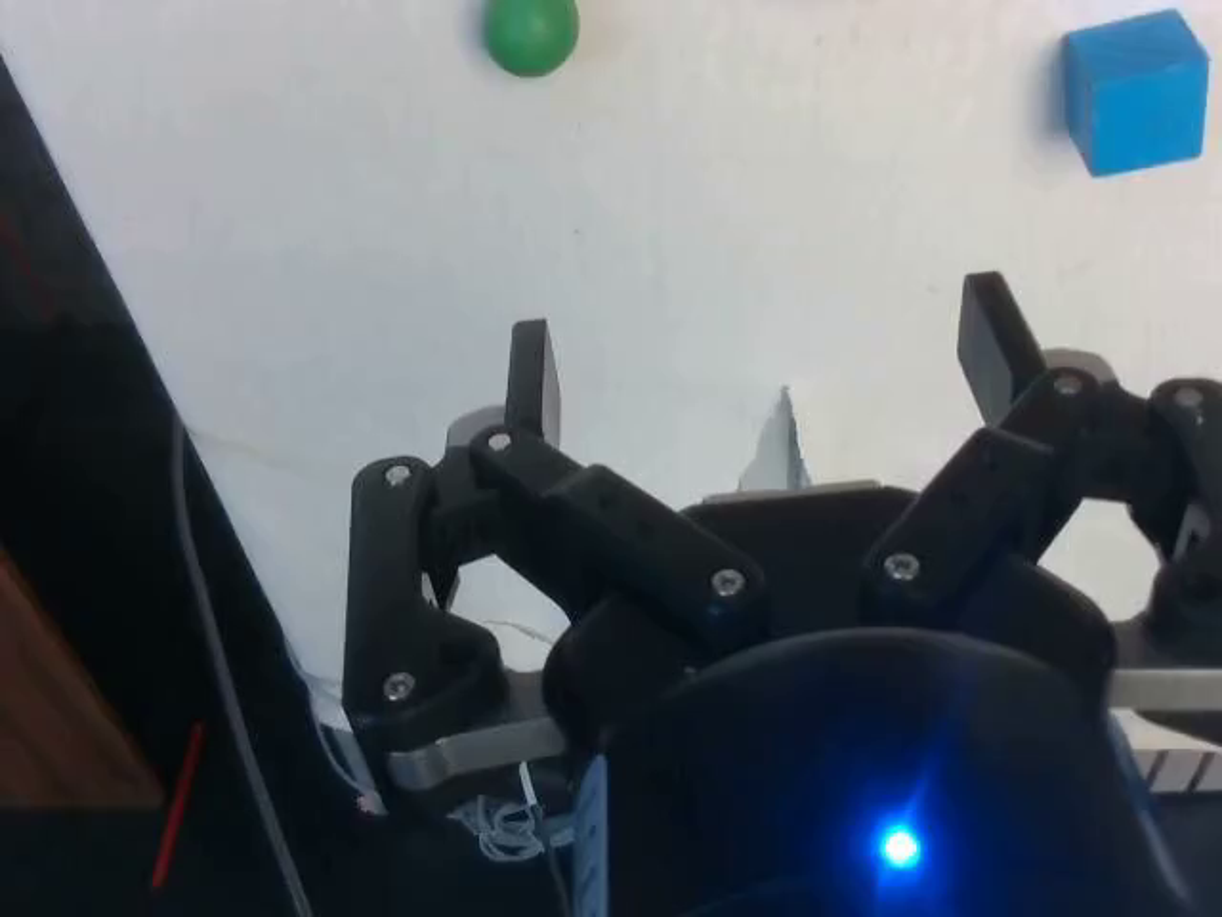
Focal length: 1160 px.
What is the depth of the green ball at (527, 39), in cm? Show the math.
True size ≈ 4.2 cm
Edges: (482, 39), (577, 39)
Size in pixels = 577 - 482 = 95 px
Depth = focal length × true size / size in pixels = 1160 × 4.2 / 95 = 51.3 cm
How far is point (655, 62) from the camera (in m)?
0.55
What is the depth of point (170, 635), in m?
1.30
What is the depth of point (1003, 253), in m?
0.63
